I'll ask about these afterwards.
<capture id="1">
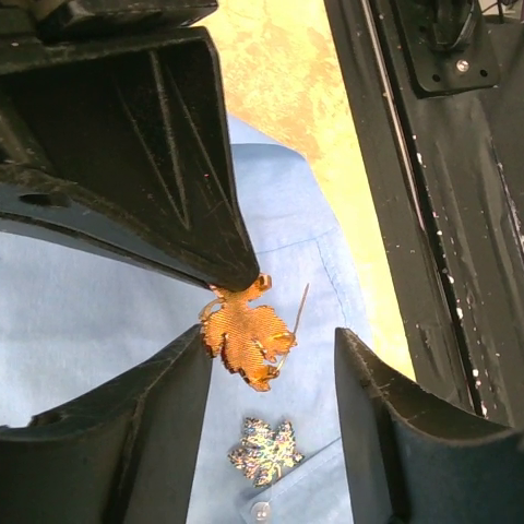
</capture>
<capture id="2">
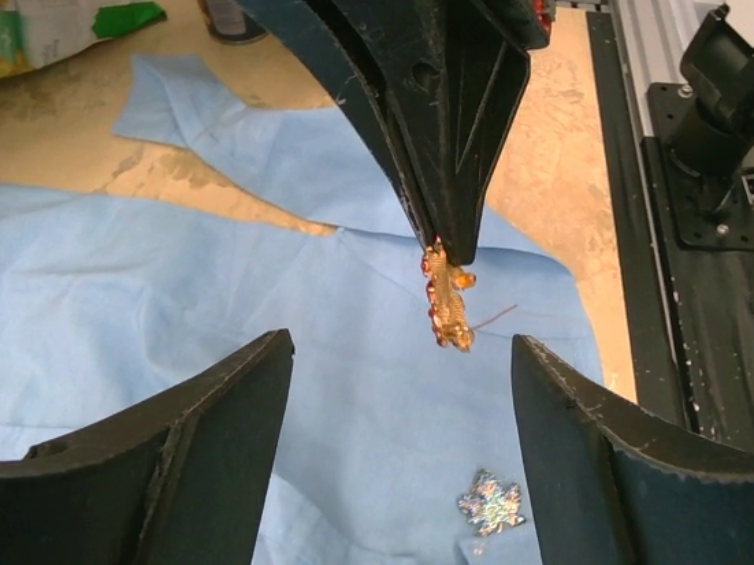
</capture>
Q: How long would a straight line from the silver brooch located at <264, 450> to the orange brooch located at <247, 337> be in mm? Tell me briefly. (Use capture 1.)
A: Just about 137mm.
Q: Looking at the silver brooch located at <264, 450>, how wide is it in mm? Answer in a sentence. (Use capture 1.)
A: I'd say 40mm.
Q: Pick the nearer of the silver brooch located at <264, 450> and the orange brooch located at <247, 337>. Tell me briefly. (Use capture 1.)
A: The orange brooch, I think.
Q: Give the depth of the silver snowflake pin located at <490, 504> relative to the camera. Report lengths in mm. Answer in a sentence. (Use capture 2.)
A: It's 342mm away.
